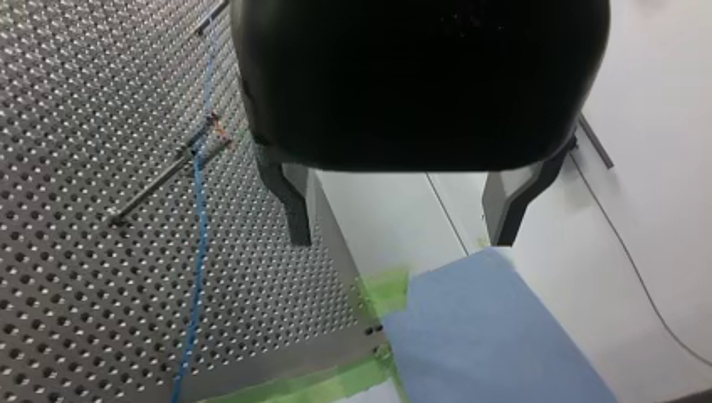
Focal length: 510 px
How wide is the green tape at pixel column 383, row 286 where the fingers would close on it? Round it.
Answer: 7 cm
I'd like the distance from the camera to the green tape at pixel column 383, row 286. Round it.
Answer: 84 cm
